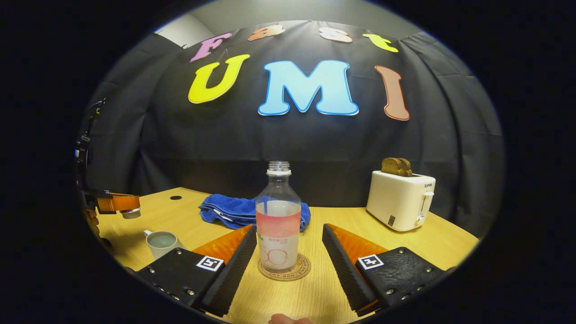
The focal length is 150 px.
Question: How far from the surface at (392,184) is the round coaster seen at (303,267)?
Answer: Just about 0.305m.

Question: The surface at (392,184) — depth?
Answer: It's about 0.302m away.

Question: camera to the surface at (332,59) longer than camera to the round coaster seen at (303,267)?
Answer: Yes

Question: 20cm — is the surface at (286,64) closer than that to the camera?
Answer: No

